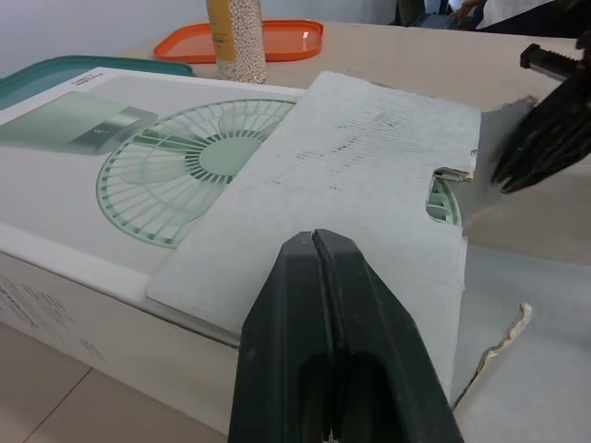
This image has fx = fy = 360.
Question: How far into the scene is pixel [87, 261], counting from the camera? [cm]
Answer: Its depth is about 11.3 cm.

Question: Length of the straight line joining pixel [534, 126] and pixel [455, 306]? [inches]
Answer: I'd say 6.0 in.

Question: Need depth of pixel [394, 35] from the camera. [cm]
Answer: About 61.3 cm from the camera.

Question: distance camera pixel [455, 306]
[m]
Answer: The camera is 0.096 m from pixel [455, 306].

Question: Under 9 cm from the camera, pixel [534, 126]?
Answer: No.

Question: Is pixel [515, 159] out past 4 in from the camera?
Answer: Yes.

